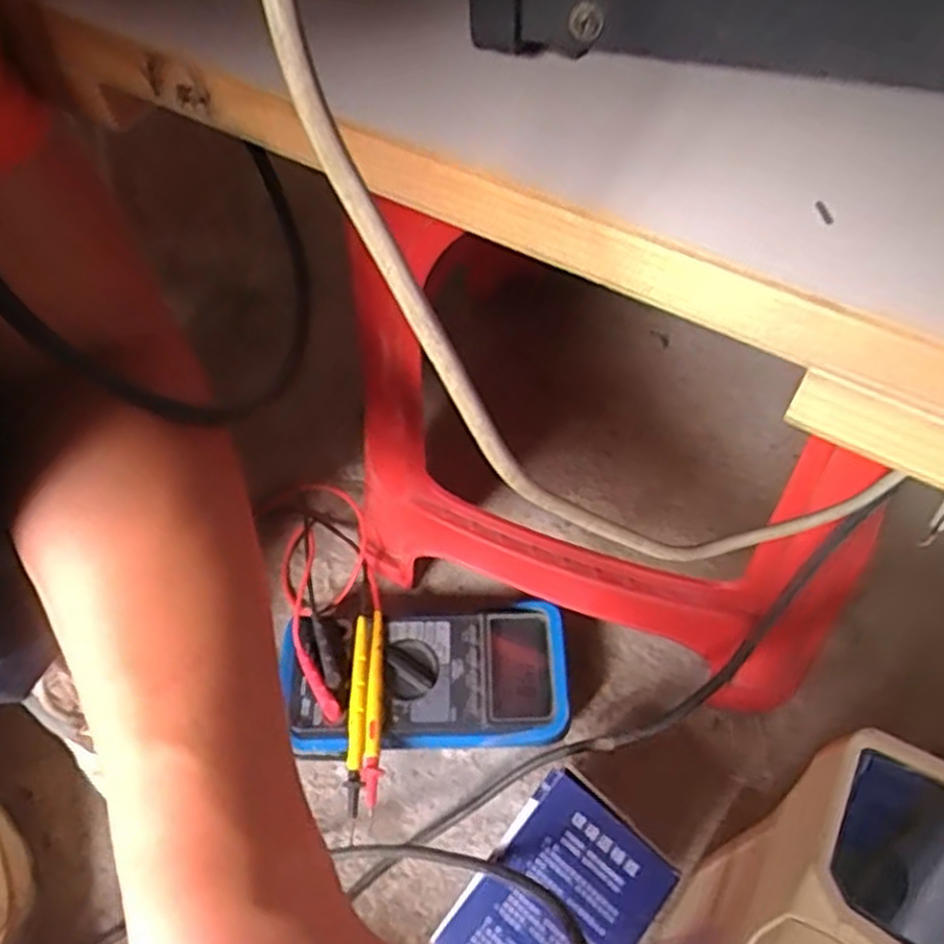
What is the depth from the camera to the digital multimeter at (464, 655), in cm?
53.1
